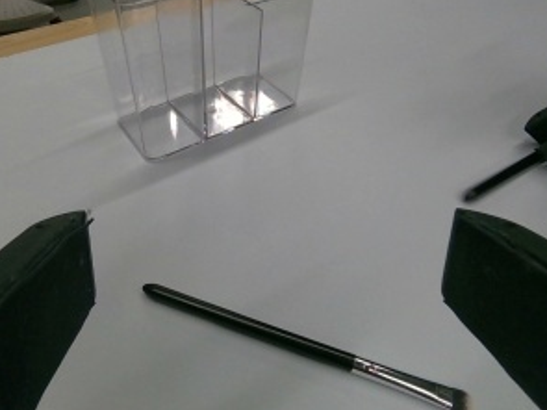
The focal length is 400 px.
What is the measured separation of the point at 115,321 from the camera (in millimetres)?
182

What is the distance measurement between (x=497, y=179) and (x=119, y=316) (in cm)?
24.1

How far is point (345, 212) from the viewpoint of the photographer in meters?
0.242

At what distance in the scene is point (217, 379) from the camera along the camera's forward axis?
17.0 cm

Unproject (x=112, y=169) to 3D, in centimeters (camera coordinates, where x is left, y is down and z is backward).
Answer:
(10.4, -2.3, -25.0)

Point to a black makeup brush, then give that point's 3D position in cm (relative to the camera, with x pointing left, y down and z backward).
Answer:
(279, 334), at (-0.2, 5.8, -18.2)

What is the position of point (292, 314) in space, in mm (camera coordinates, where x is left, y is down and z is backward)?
(-8, 52, -194)

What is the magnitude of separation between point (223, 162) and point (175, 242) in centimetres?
7.1

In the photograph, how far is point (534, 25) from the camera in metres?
0.442

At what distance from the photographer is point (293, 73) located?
0.948 ft

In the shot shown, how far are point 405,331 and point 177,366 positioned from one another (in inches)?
4.16

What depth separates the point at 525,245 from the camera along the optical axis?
8.0 centimetres

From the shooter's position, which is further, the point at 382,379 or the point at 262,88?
the point at 262,88

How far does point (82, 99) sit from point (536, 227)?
318 mm

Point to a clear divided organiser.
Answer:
(204, 56)

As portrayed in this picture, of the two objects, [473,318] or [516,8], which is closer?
[473,318]

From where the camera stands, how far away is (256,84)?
0.890 feet

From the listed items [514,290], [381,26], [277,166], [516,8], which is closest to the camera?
[514,290]

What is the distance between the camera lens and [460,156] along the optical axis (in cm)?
28.6
